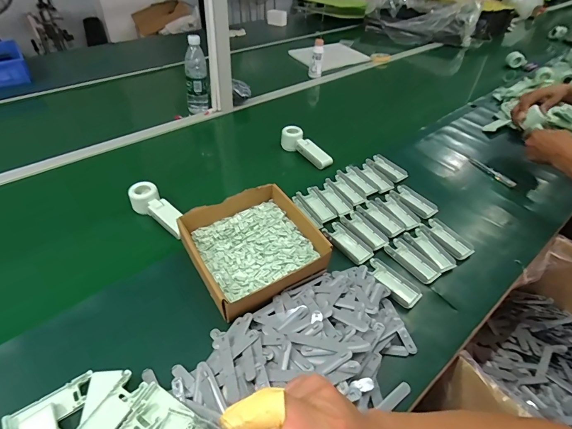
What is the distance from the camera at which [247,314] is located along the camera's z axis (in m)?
0.515

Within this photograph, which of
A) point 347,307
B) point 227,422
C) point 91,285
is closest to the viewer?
point 227,422

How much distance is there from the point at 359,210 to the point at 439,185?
25.8 centimetres

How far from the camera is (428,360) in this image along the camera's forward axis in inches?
20.47

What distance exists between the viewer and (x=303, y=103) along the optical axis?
1.515 m

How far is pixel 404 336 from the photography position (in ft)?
1.751

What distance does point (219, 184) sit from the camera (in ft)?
4.325

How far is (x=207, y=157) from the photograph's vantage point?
4.151 feet

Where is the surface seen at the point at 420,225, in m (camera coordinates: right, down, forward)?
(0.284, 0.023, 0.714)

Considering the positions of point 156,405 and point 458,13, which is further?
point 458,13

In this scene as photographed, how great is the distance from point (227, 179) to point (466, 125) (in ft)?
2.829

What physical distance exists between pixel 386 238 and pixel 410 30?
1.746 m

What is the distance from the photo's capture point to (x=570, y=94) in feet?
3.286

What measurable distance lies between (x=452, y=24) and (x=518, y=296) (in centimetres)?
172.4

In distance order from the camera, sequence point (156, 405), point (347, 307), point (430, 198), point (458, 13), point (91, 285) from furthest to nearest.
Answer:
point (458, 13) → point (91, 285) → point (430, 198) → point (347, 307) → point (156, 405)

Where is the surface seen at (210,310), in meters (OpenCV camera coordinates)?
(-0.126, 0.158, 0.542)

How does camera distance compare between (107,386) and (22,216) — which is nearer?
(107,386)

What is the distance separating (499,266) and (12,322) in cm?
139.2

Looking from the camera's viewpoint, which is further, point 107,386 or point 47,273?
point 47,273

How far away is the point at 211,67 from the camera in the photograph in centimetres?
101.9

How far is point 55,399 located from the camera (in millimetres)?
427

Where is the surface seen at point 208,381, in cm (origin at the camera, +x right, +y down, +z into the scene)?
(-10.7, 22.7, 44.7)

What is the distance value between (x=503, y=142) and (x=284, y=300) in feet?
3.048
